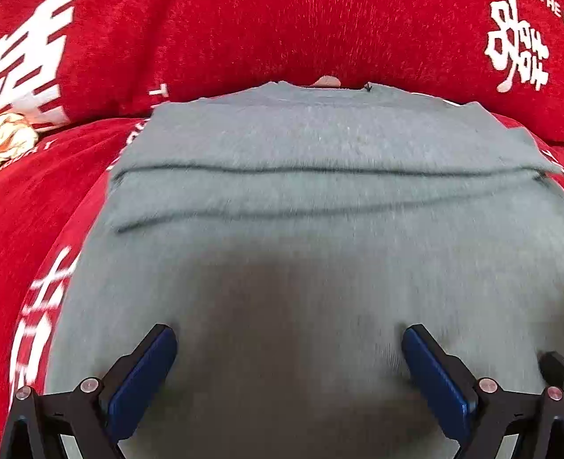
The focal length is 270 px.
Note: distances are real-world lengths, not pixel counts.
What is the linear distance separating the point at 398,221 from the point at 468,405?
0.111 m

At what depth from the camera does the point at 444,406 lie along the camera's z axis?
2.36 inches

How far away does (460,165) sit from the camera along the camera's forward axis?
168 mm

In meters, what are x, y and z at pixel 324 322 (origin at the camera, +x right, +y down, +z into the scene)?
(0.018, 0.039, 0.110)

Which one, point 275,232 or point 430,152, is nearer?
point 275,232

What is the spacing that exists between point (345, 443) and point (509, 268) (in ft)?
0.440

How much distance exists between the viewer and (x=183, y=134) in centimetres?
21.8

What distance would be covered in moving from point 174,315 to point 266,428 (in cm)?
6.5

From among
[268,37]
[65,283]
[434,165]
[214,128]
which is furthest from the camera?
[268,37]

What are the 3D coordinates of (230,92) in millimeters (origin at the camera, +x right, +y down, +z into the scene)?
(-75, -199, 356)

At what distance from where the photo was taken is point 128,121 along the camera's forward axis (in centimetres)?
36.2

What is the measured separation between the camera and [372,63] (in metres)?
0.315

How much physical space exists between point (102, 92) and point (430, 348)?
1.570ft

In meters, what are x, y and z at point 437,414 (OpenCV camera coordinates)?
(0.050, 0.058, 0.062)

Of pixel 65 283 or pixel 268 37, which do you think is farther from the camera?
pixel 268 37

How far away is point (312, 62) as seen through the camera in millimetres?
321

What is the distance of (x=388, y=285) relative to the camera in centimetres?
12.0

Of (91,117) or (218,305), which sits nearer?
(218,305)

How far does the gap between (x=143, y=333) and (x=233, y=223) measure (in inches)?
2.95

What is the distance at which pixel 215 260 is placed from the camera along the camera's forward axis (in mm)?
134

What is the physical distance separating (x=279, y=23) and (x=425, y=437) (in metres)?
0.405

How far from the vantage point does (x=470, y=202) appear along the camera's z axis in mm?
157

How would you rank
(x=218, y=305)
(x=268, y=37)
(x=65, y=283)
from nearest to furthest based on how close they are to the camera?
(x=218, y=305), (x=65, y=283), (x=268, y=37)
